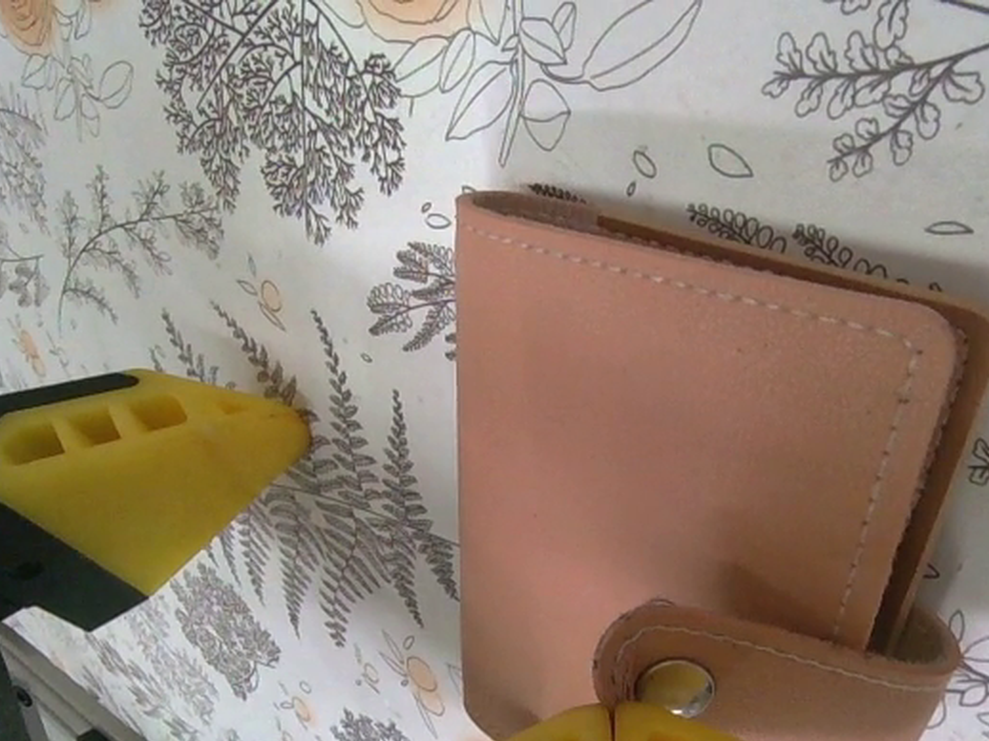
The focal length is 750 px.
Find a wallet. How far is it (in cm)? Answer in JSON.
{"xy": [715, 434], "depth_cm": 9.0}
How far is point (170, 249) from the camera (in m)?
0.19
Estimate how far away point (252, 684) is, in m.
0.27
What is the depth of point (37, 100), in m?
0.21
